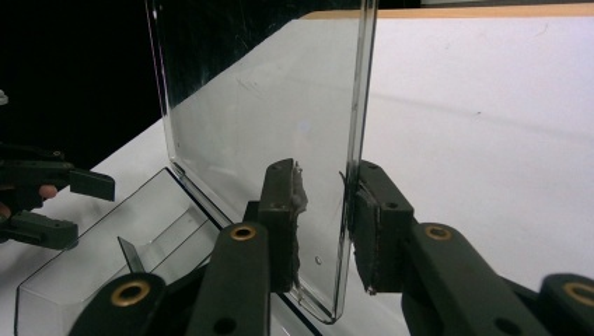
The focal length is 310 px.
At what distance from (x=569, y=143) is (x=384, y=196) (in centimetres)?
16.0

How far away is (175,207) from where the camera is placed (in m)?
0.248

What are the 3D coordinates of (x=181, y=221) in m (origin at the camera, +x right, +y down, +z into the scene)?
(-0.094, 0.044, 0.250)

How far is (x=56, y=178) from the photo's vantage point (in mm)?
272

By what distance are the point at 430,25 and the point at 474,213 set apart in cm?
23.3

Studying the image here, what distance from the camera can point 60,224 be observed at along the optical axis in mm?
225

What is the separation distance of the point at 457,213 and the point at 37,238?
28.2 centimetres

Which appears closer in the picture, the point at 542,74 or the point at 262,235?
the point at 262,235

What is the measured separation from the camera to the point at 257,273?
0.191 ft

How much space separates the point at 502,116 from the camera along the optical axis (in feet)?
0.652

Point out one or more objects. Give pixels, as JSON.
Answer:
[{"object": "upright lid", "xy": [266, 119]}]

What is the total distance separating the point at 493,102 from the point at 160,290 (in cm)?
23.4

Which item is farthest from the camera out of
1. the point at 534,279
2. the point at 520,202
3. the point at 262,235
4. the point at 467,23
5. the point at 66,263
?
the point at 467,23

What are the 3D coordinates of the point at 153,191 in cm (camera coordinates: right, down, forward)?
(-10.8, 1.7, 22.9)

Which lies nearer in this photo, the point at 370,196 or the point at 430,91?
the point at 370,196

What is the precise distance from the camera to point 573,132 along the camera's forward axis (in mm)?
172

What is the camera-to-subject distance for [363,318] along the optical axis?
0.485 feet

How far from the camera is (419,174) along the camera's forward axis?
19.3 cm
